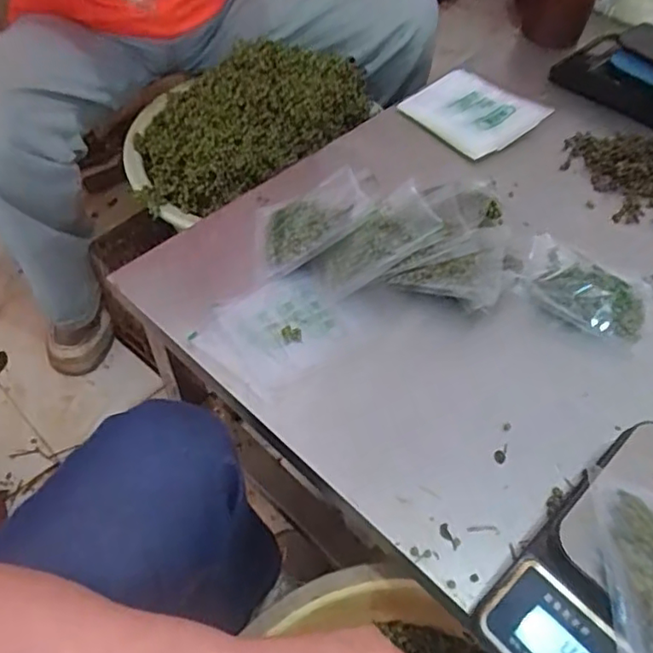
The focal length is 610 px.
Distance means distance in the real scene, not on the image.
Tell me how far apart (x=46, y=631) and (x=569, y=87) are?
88.5 centimetres

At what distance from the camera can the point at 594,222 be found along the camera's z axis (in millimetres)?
696

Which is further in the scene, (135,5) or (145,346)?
(145,346)

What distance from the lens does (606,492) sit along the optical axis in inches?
16.75

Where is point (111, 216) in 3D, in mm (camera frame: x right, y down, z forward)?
(-506, -259, 1433)

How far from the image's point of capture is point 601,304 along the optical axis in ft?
1.921

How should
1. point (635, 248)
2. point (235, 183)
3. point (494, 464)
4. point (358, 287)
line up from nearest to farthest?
point (494, 464) < point (358, 287) < point (635, 248) < point (235, 183)

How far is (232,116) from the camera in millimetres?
777

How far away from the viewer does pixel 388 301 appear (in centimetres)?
59.4

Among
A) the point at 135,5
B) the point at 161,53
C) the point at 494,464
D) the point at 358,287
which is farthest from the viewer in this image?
the point at 161,53

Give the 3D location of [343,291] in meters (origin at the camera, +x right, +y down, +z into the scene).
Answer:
(0.016, -0.034, 0.593)

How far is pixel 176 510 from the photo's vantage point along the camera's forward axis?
0.424 m

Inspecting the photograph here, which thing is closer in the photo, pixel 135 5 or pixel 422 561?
pixel 422 561

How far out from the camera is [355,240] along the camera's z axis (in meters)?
0.588

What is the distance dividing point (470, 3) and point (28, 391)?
193.2 centimetres

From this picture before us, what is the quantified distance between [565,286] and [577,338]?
0.173 ft

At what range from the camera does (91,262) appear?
98.1 cm

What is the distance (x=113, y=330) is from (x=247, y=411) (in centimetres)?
66.2

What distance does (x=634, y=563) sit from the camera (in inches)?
14.73

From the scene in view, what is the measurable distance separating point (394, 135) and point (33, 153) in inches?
17.49

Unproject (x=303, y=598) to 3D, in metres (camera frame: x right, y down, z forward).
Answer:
(-0.020, 0.227, 0.511)

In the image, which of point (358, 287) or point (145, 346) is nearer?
point (358, 287)

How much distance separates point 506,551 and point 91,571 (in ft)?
0.963
